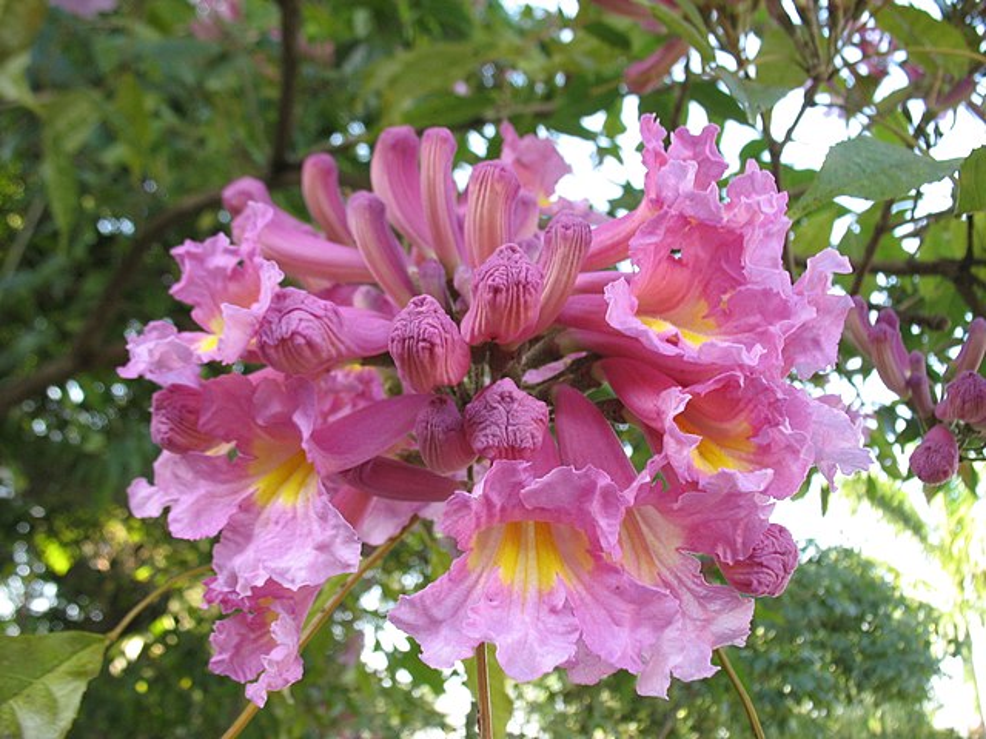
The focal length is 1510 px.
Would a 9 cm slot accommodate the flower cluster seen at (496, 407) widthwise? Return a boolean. False
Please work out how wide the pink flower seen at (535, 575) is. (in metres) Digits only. 0.044
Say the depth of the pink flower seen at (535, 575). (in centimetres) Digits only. 30.1
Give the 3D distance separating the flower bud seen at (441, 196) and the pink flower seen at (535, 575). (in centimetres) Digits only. 11.4
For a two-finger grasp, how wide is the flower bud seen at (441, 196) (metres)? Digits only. 0.009
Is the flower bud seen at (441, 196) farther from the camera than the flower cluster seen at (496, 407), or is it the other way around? flower bud
